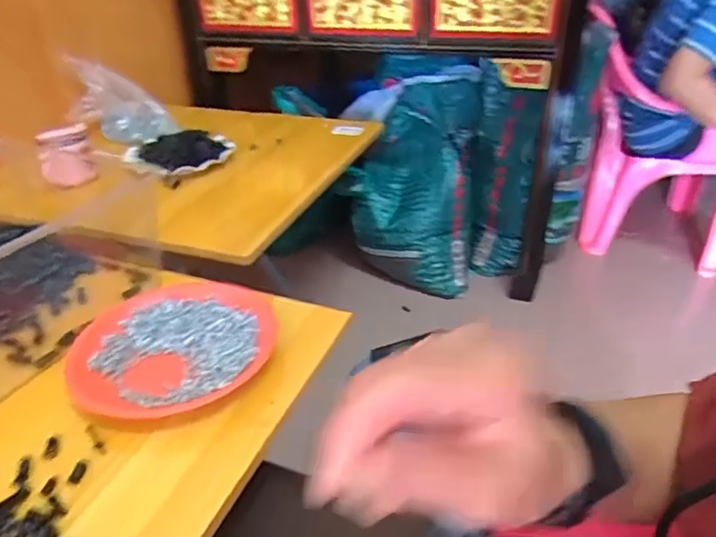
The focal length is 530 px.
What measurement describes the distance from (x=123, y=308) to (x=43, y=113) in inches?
40.97

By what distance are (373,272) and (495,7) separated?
75.3cm

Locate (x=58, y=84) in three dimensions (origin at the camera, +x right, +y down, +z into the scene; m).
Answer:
(-0.714, -0.439, 1.266)

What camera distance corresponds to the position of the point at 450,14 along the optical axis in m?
1.097

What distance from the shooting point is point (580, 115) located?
1.220 metres

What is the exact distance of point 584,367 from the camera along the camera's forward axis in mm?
1520

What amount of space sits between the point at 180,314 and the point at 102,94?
2.274 ft

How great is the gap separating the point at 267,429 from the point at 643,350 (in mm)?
1415

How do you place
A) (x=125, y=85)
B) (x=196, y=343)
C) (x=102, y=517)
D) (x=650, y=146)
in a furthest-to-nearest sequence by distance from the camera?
(x=650, y=146)
(x=125, y=85)
(x=196, y=343)
(x=102, y=517)

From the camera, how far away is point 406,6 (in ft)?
3.706

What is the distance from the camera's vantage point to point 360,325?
137.3cm

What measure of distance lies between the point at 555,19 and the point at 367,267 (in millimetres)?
776

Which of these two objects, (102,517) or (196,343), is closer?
(102,517)

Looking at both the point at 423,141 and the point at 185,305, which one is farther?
the point at 423,141

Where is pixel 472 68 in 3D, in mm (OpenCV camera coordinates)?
(290, -503, 1326)

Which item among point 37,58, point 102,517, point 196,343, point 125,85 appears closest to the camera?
point 102,517

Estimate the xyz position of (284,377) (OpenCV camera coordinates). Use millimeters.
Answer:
(-72, 106, 517)

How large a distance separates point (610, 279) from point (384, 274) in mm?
687

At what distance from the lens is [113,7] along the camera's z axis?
1213 millimetres

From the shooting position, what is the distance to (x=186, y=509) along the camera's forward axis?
42.0cm

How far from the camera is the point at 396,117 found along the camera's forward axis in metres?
1.393

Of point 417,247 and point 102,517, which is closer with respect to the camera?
point 102,517

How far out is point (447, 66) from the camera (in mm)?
1344
